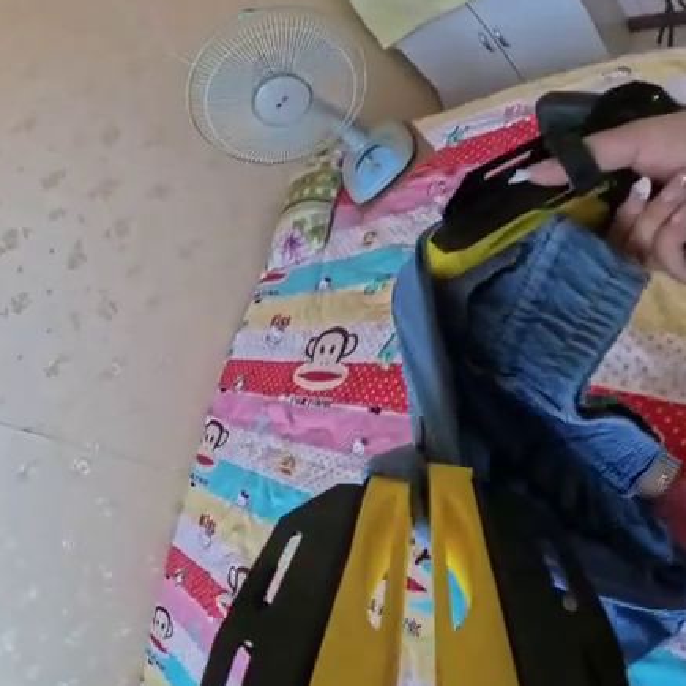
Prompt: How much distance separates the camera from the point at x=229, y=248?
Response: 1.63 m

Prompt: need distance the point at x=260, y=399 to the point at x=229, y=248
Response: 0.61 m

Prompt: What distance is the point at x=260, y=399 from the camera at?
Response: 1.34 m

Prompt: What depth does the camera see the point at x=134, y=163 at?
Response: 1.44 m

